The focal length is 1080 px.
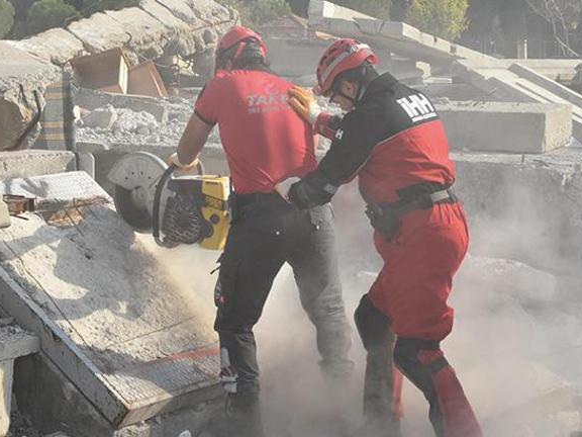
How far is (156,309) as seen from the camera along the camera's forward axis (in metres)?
5.83

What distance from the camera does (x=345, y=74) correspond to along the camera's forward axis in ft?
16.5

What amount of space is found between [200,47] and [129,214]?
407 inches

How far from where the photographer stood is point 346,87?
16.6 feet

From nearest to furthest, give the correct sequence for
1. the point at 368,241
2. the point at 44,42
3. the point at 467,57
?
the point at 368,241 < the point at 44,42 < the point at 467,57

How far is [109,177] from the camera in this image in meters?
6.25

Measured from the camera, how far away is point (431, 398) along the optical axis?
4860mm

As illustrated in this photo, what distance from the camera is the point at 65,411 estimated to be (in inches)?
203

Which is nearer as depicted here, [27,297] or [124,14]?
[27,297]

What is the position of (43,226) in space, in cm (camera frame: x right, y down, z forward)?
(-135, 4, 584)

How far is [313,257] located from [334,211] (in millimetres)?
2400

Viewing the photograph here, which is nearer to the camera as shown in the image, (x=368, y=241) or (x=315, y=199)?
(x=315, y=199)

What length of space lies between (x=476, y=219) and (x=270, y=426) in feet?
10.2

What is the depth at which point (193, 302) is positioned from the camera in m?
6.07

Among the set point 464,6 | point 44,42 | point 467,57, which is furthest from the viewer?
point 464,6

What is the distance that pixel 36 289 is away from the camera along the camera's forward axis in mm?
5370

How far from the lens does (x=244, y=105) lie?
525 cm

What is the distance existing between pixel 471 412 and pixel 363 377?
1.14m

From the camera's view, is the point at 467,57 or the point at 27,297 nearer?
the point at 27,297

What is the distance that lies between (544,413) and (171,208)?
7.37ft

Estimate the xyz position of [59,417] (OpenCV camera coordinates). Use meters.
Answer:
(-1.12, 0.96, 5.16)

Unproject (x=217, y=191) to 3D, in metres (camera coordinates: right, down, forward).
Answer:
(-0.39, -0.14, 5.76)

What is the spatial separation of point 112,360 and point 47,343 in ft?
1.11
